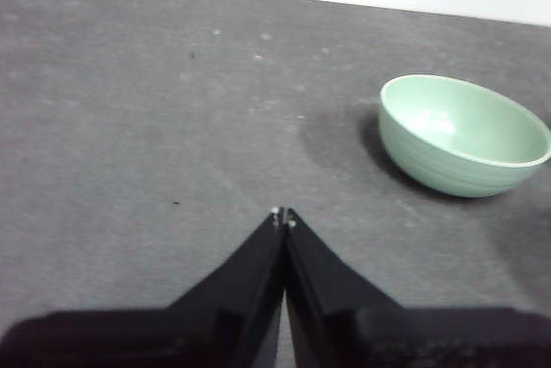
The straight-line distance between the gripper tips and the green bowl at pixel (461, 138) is 326 mm.
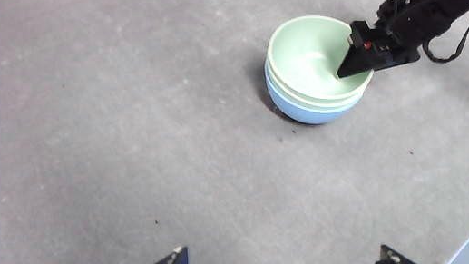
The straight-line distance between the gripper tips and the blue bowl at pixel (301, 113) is 418 mm.
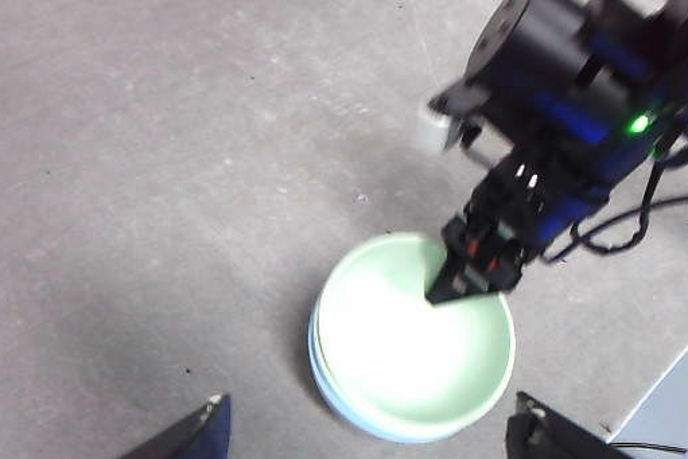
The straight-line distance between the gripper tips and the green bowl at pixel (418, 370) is 312 mm.
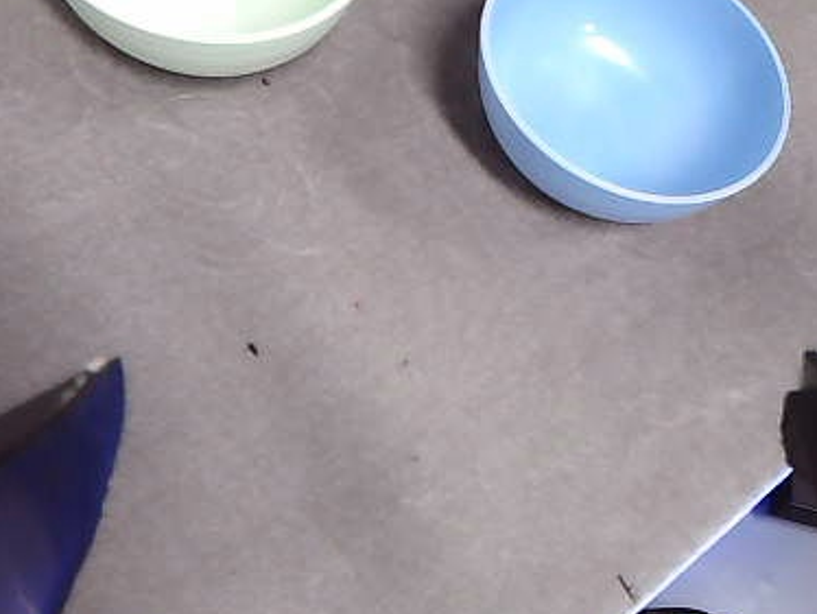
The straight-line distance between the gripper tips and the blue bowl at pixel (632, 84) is 352 mm.
